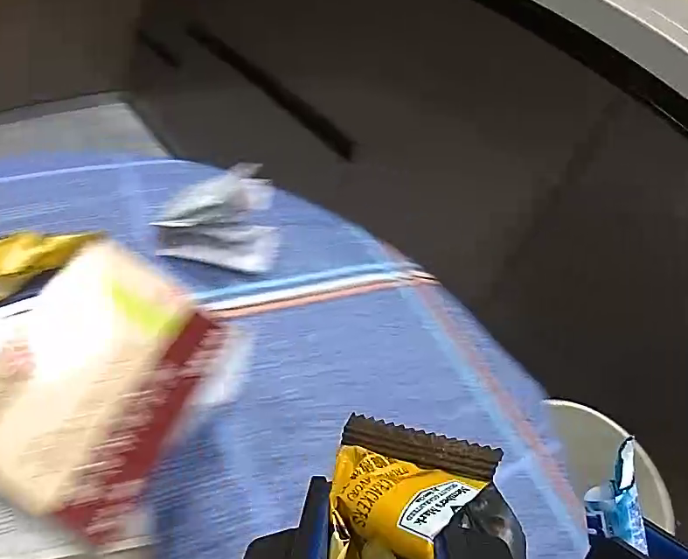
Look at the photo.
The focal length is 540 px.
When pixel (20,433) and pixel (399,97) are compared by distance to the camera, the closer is pixel (20,433).
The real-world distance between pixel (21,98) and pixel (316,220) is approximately 144.8 centimetres.
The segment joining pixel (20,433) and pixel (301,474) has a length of 13.4 centimetres.
